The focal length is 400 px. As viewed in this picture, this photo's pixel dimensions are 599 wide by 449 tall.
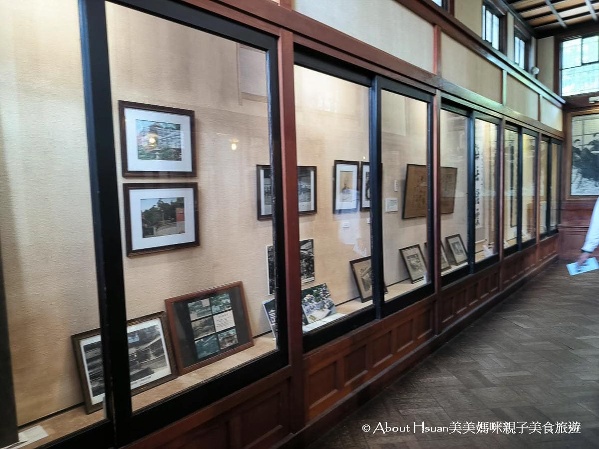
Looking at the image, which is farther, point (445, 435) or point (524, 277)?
point (524, 277)

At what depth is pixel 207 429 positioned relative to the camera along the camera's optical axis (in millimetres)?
1942

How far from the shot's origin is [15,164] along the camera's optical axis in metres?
1.70

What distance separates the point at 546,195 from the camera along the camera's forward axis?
8.09 metres

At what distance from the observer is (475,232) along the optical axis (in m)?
4.95

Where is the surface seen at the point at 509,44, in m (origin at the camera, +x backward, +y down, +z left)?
(-6.19, -2.82, -3.28)

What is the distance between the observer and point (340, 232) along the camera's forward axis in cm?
332

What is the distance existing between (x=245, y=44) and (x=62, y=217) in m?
1.27

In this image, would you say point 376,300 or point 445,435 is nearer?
point 445,435

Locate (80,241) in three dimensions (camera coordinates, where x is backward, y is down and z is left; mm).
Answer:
(-1894, 80, 1050)

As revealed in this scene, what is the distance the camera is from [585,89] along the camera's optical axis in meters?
8.38

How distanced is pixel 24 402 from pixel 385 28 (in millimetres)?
3339

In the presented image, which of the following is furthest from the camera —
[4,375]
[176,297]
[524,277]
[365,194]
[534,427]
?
[524,277]

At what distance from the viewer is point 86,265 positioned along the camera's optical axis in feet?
6.31

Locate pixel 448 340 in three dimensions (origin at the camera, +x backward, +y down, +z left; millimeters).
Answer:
(-4184, 1232, -1575)

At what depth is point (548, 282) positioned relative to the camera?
6.72 meters

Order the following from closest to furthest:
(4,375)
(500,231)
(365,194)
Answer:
(4,375) → (365,194) → (500,231)

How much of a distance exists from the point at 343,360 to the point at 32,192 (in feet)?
7.01

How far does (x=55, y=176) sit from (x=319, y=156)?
1.93 m

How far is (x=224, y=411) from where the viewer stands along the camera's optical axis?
1993 millimetres

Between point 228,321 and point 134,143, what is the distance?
3.79 feet

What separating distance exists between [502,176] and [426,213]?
8.05ft

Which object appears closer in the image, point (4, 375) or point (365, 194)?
point (4, 375)
